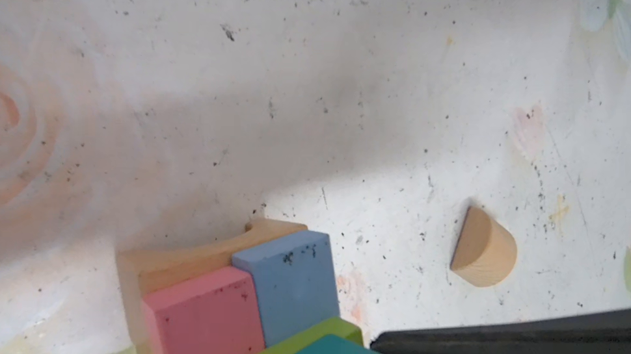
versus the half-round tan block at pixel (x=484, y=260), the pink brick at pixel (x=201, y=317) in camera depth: closer
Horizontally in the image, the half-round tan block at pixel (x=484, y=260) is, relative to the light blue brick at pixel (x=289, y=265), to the right.
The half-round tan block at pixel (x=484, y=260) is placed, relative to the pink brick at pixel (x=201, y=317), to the right in this shot.
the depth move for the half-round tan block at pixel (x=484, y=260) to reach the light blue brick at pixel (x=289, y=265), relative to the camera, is closer
